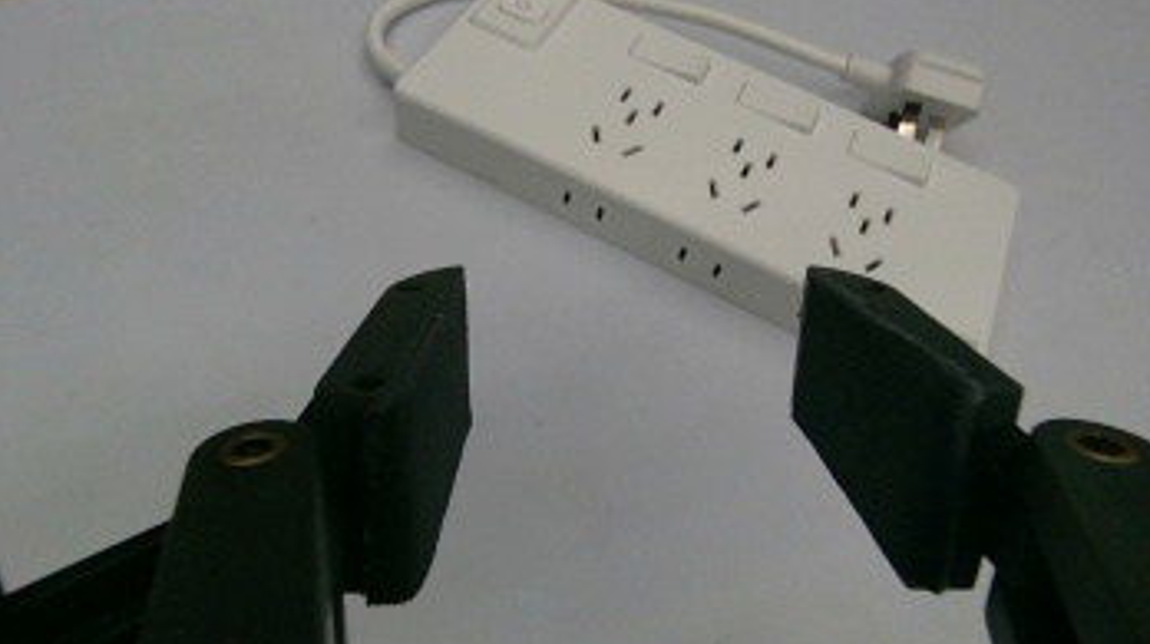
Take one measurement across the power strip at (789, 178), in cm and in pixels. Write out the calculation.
Actual size ≈ 22.1 cm
Edges: (396, 94), (1013, 226)
Size in pixels = sqrt((1013 - 396)^2 + (226 - 94)^2) = 631 px
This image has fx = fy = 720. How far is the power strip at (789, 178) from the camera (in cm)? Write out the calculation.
Depth = focal length * actual size / size in pixels = 720 * 22.1 / 631 = 25.2 cm
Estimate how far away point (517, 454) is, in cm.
21.4
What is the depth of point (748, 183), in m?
0.245
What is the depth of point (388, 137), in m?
0.266
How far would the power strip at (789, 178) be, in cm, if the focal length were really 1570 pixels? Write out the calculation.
Depth = focal length * actual size / size in pixels = 1570 * 22.1 / 631 = 55.0 cm
